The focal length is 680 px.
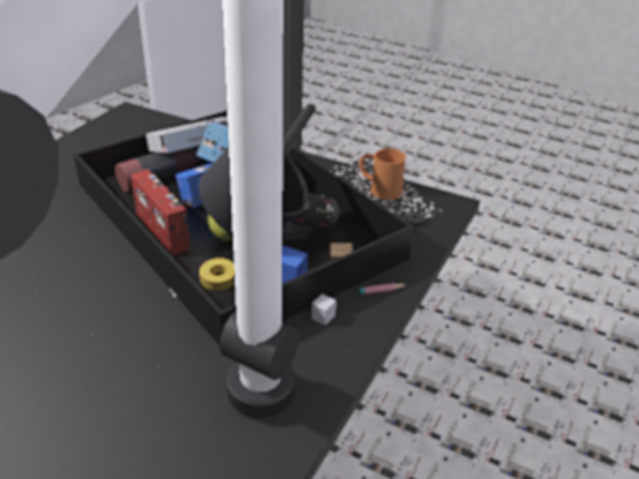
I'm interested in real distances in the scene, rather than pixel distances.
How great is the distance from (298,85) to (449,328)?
118.0 centimetres

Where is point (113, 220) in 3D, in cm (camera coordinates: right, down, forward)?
(-40.6, -3.8, 131.9)

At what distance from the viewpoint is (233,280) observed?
1.179 m

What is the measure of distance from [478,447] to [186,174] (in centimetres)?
116.7

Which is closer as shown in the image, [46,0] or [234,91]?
[46,0]

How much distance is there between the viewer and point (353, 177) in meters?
1.492

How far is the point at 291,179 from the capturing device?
1241 millimetres

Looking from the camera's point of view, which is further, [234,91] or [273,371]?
[273,371]

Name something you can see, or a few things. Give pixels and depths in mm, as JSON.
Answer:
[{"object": "bottle", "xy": [158, 166], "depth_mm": 1414}, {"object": "jar", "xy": [317, 211], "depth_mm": 1264}, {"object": "box", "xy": [181, 135], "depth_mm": 1397}]

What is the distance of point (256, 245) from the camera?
2.633 feet

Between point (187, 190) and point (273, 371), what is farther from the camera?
point (187, 190)

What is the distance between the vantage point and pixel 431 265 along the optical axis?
4.106ft

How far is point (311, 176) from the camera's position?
4.668 feet

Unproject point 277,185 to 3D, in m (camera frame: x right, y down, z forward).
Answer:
(-0.048, -0.061, 0.771)

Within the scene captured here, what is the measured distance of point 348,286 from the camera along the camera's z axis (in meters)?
1.186

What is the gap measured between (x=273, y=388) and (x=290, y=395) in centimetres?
2.6

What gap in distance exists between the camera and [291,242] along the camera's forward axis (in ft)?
4.229

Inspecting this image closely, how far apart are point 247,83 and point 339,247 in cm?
57.2
